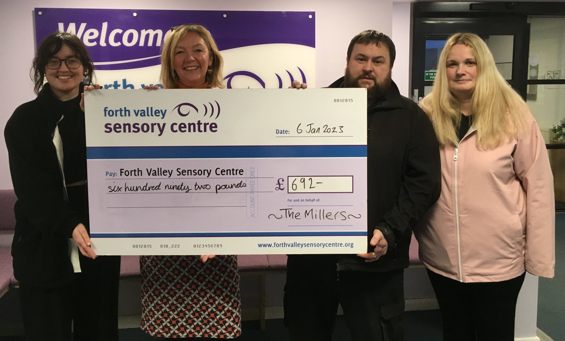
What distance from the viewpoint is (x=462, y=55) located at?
5.80ft

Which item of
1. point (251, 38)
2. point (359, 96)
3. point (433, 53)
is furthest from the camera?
point (433, 53)

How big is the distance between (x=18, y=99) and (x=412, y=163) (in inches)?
128

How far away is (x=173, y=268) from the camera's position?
1691 millimetres

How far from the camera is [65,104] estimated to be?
167 cm

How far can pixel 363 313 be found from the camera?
162 centimetres

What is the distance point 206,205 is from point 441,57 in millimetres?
1192

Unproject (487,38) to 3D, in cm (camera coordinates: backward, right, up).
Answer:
(-544, 266, 172)

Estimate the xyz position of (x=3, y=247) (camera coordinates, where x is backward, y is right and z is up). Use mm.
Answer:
(-3256, -2161, -595)

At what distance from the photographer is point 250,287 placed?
10.6 ft

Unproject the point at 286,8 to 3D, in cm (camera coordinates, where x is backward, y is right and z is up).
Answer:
(-352, 4, 136)

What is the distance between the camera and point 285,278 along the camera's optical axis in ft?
10.6

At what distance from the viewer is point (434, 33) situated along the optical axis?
512 cm

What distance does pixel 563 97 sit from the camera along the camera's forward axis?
619 centimetres

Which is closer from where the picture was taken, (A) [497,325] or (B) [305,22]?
(A) [497,325]

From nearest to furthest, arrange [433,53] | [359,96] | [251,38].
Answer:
1. [359,96]
2. [251,38]
3. [433,53]

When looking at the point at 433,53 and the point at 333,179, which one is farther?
the point at 433,53

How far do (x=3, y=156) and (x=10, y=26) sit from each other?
3.45 feet

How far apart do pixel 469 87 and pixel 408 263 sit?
0.78 meters

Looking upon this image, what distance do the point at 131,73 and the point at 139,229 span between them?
2256 mm

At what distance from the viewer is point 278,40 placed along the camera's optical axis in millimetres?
3518

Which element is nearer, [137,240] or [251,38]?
[137,240]

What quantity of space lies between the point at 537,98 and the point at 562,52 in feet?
2.29
